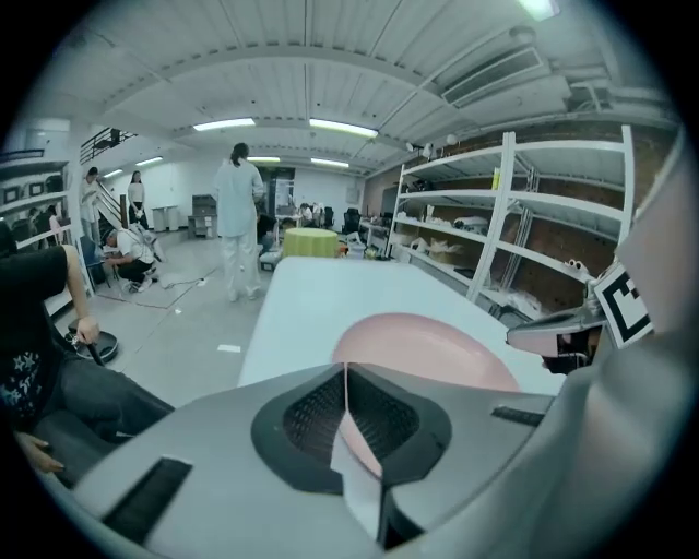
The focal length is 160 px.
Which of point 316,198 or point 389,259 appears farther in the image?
point 316,198

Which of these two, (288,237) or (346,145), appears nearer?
(288,237)

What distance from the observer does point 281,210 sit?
12.135ft

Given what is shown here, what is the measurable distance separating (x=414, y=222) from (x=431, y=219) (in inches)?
13.61

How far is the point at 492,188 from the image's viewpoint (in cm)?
158.5

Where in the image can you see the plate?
(427, 351)

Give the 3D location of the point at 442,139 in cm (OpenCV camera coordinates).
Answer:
(176.7, -265.9, 232.1)

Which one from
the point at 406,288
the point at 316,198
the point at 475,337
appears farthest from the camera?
the point at 316,198

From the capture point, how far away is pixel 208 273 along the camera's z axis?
2070 millimetres

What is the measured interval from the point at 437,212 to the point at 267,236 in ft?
9.867

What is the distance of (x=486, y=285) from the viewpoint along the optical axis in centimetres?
133.0

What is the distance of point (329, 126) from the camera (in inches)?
90.92

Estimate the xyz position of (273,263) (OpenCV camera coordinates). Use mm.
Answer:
(-1158, -229, 2369)

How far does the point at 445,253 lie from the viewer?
5.911 ft

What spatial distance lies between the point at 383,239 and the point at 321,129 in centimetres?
334.0

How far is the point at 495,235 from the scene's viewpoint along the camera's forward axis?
1.126 meters

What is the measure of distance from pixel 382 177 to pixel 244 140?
14.553 feet

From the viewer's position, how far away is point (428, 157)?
6.661 feet
